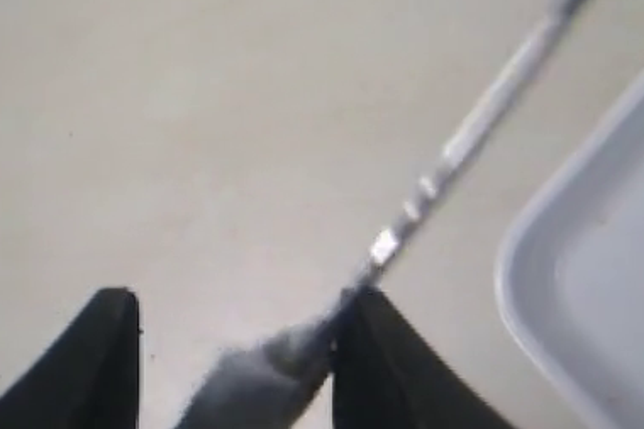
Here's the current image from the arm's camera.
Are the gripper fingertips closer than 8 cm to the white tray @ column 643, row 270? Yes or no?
no
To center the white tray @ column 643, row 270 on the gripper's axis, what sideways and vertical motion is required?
12.5 cm right / 6.1 cm down
